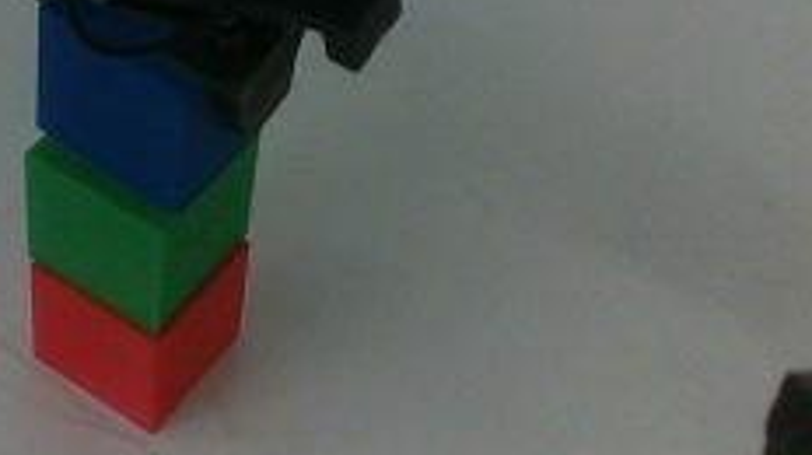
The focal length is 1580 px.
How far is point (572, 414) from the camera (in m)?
0.524
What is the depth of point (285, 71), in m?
0.418
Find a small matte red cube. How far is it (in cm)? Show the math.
Position in the image: (138, 369)
Opposite edges: (35, 354), (237, 333)
Size in the image = √((237 − 35)² + (354 − 333)²) = 203 px
Physical size ≈ 6.6 cm
Depth = focal length × physical size ÷ size in the image = 1580 × 6.6 ÷ 203 = 51.4 cm
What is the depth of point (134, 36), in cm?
40.6
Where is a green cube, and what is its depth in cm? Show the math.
Position in the image: (138, 250)
Opposite edges: (29, 236), (243, 236)
Size in the image = 243 − 29 = 214 px
Physical size ≈ 6.5 cm
Depth = focal length × physical size ÷ size in the image = 1580 × 6.5 ÷ 214 = 48.0 cm
